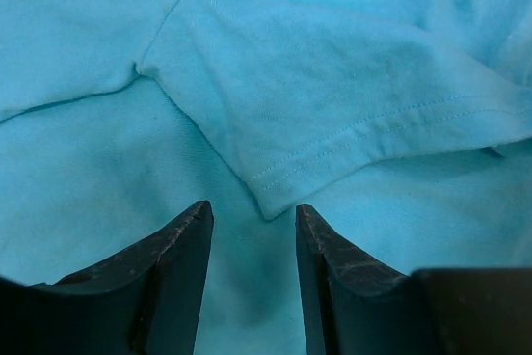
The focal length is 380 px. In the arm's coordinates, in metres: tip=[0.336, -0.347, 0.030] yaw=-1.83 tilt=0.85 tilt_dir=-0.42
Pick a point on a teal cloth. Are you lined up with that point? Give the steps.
Teal cloth: pixel (385, 81)
Going straight down, the gripper lands at: (248, 207)
Gap right in the image ≈ 0.054 m
Gap up in the image ≈ 0.051 m
Image right, in the arm's axes = (cos(yaw), sin(yaw)) = (cos(-1.83), sin(-1.83)) = (-0.256, -0.967)
Image up, in the arm's axes = (-sin(yaw), cos(yaw)) = (0.967, -0.256)
Move = gap right × image right + gap up × image up = 0.054 × (-0.256, -0.967) + 0.051 × (0.967, -0.256) = (0.035, -0.065) m
Target = tip + move = (0.336, -0.347) + (0.035, -0.065) = (0.371, -0.412) m
Distance to move = √(0.035² + (-0.065)²) = 0.074 m
Lined up (within 0.02 m)? 0.074 ≥ 0.02, so no
